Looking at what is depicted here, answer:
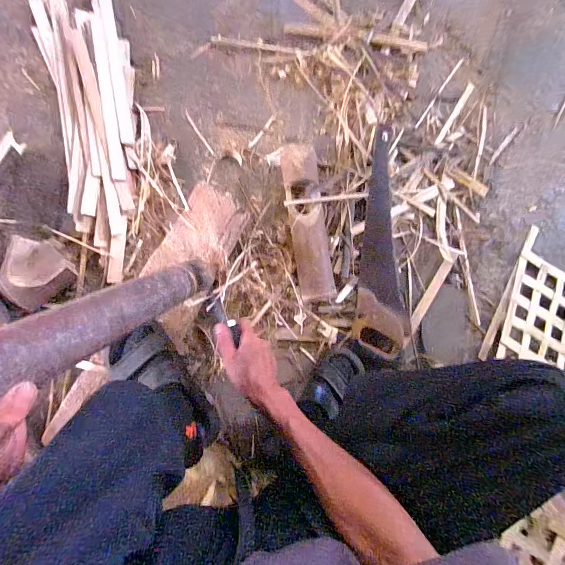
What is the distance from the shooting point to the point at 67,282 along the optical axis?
1.907ft

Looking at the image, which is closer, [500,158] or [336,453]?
[336,453]

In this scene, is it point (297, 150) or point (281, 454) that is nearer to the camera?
point (281, 454)

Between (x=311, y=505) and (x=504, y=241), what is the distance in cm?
69.6

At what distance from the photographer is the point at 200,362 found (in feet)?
2.05

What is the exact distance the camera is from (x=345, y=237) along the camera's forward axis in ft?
2.19

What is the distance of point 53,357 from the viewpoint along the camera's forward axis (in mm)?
281

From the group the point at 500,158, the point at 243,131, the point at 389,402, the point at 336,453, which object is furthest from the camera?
the point at 500,158

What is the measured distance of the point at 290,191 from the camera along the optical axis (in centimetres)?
64.8

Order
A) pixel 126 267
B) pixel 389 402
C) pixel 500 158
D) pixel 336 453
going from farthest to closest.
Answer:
pixel 500 158, pixel 126 267, pixel 389 402, pixel 336 453

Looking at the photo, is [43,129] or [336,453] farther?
[43,129]

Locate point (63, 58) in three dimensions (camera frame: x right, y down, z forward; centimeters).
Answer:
(-41.6, -42.5, 61.3)

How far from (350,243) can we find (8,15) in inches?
31.76

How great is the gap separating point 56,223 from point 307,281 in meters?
0.50

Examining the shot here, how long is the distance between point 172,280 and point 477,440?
1.551ft

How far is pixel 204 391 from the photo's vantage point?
60.8 centimetres

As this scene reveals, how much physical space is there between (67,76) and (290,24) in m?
0.47

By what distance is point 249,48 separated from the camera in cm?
69.3

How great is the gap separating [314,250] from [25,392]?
48.1 centimetres

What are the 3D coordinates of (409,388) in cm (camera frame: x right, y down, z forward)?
(21.8, 18.1, 55.4)

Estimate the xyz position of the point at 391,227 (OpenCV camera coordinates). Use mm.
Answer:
(232, -118, 689)

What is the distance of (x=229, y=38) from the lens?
2.257 feet

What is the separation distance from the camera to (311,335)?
0.65 metres
